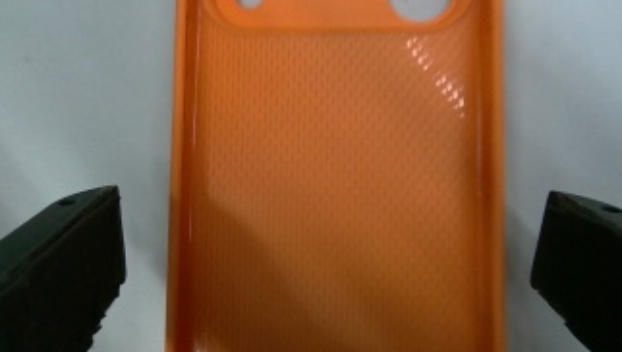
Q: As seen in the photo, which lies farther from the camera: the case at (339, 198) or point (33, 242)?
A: case at (339, 198)
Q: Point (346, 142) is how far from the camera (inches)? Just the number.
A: 4.0
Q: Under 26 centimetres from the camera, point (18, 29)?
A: yes
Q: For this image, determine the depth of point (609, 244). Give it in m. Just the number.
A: 0.071
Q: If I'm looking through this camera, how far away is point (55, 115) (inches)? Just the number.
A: 4.3
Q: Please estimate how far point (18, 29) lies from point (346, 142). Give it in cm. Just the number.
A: 9.6
